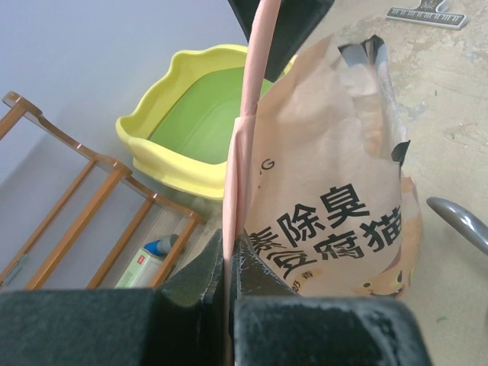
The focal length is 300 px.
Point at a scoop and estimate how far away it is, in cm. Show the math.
Location: (467, 224)
Endpoints: (455, 229), (470, 212)
Span in pixels = √((470 - 455)² + (229 - 212)²) = 23 px
Real span ≈ 1.9 cm
Depth = focal length · real span / span in pixels = 300 · 1.9 / 23 = 24.8 cm
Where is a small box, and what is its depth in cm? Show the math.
Location: (145, 264)
Endpoints: (127, 266), (150, 281)
Span in pixels = √((150 - 127)² + (281 - 266)²) = 27 px
Real span ≈ 4.4 cm
Depth = focal length · real span / span in pixels = 300 · 4.4 / 27 = 48.9 cm
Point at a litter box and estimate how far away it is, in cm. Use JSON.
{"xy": [177, 133], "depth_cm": 66.1}
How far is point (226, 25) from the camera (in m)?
0.728
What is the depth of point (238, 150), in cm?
10.7
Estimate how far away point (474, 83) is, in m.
0.382
